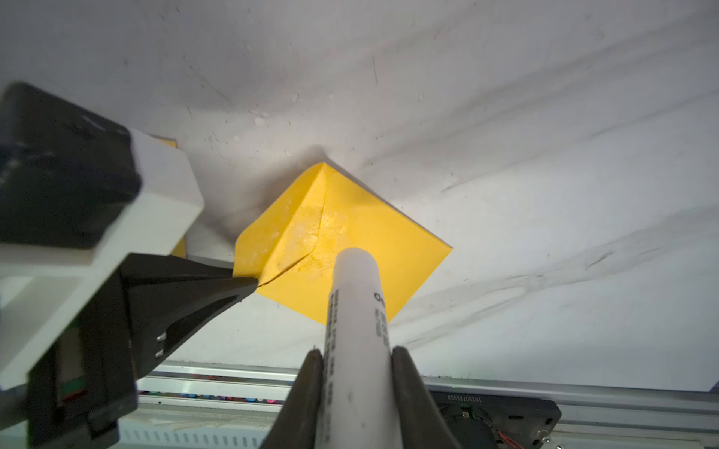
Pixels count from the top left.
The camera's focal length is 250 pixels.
Please tell me the depth of the glue stick seen at <356, 296> as seen from the camera.
Answer:
approximately 10.1 cm
Please tell me the depth of the spot at <112, 185> as seen from the camera.
Answer:
approximately 6.9 cm
Please tell me the depth of the spot at <227, 366> as seen from the camera.
Answer:
approximately 24.3 cm
Please tell me the depth of the envelope seen at <381, 241> as seen from the camera.
Answer:
approximately 18.4 cm
Please tell me the depth of the spot at <259, 189> as seen from the camera.
Answer:
approximately 17.1 cm
Please tell me the depth of the spot at <578, 214> as seen from the camera.
Answer:
approximately 17.7 cm
How far is the spot at <228, 28> from where the picture was taken?
Answer:
approximately 13.6 cm
